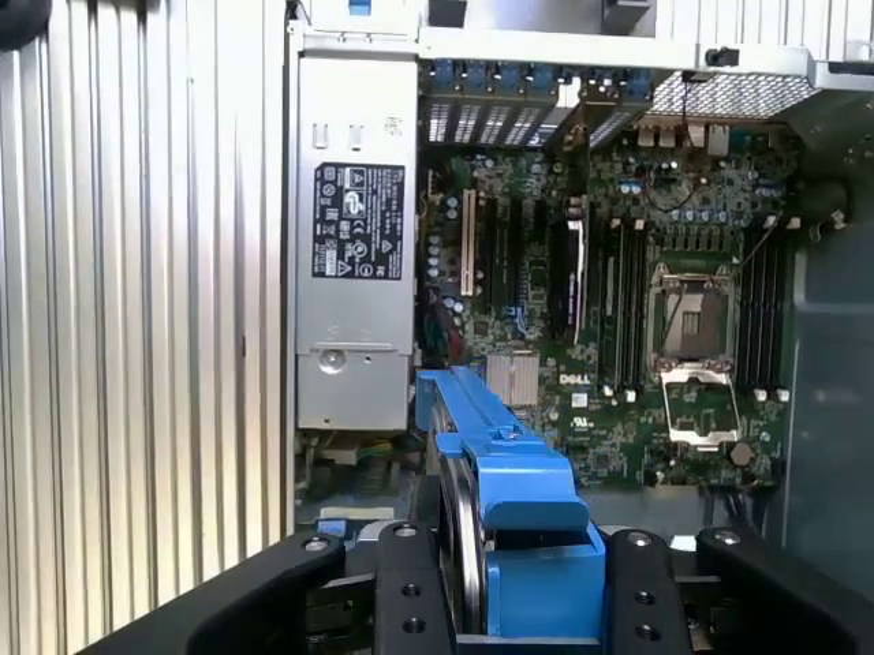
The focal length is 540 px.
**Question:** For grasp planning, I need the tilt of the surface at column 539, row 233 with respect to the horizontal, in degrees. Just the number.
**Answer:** 3

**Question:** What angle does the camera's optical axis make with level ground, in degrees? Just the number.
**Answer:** 86

